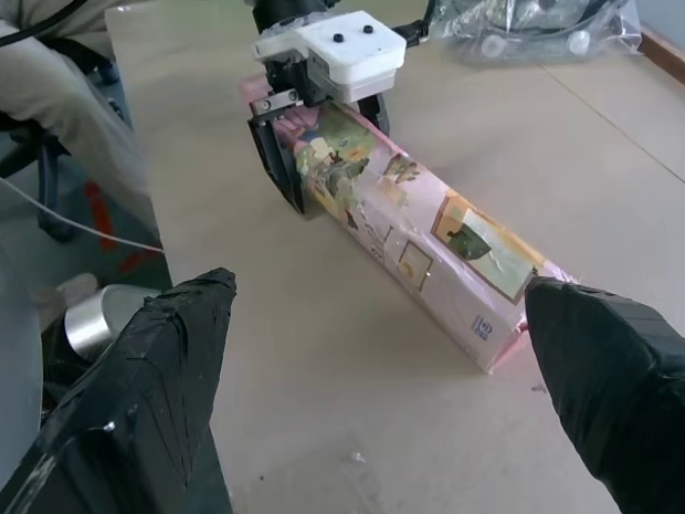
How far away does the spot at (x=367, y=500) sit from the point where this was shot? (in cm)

approximately 21.8 cm

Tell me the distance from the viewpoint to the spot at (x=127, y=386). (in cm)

approximately 5.7 cm

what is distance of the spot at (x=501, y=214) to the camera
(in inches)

approximately 12.5 in

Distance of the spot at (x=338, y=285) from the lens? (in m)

approximately 0.290 m

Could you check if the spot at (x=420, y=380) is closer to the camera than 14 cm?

no

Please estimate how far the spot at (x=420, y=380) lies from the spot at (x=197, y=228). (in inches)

approximately 7.6 in

